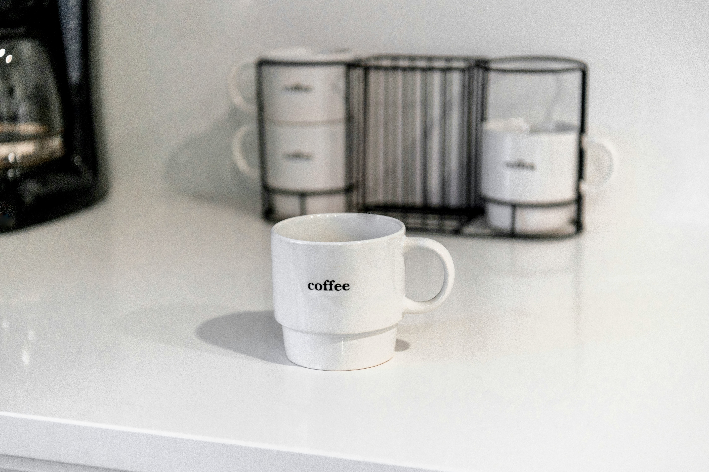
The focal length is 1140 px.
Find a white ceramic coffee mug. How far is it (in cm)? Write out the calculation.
Pixel: (344, 287)
Edge pixels: (285, 345), (404, 230)
Span in pixels = sqrt((404 - 285)**2 + (345 - 230)**2) = 165 px
True span ~ 10.9 cm
Depth = focal length * true span / span in pixels = 1140 * 10.9 / 165 = 75.3 cm
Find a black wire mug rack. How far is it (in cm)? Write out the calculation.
Pixel: (446, 140)
Edge pixels: (259, 142), (580, 140)
Span in pixels = sqrt((580 - 259)**2 + (142 - 140)**2) = 321 px
True span ~ 30.5 cm
Depth = focal length * true span / span in pixels = 1140 * 30.5 / 321 = 108.3 cm
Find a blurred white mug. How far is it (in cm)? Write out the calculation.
Pixel: (534, 173)
Edge pixels: (482, 193), (612, 146)
Span in pixels = sqrt((612 - 482)**2 + (193 - 146)**2) = 138 px
True span ~ 12.0 cm
Depth = focal length * true span / span in pixels = 1140 * 12.0 / 138 = 99.1 cm
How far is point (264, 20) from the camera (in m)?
1.125
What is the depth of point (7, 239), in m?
1.018
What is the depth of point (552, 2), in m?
1.032
